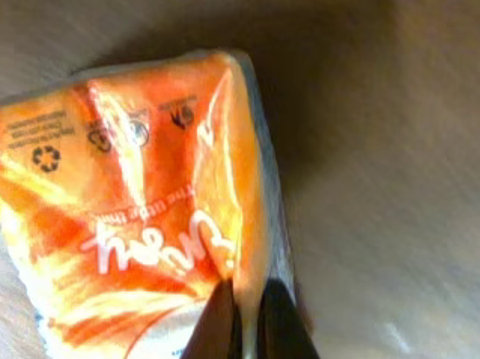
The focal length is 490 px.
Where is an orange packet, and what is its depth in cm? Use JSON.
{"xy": [119, 161], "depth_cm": 8.6}
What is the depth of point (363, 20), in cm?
8.9
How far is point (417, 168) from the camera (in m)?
0.09
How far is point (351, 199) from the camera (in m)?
0.10
